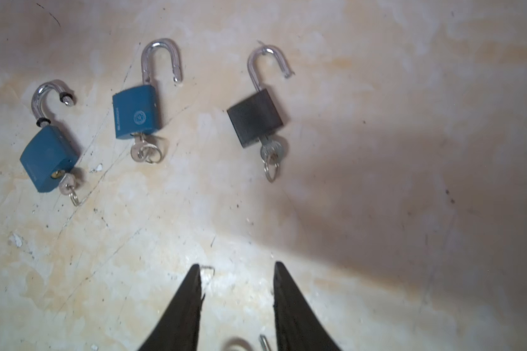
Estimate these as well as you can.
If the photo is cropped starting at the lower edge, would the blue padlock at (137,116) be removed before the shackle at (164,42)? Yes
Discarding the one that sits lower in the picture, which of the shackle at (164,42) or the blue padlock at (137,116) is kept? The shackle
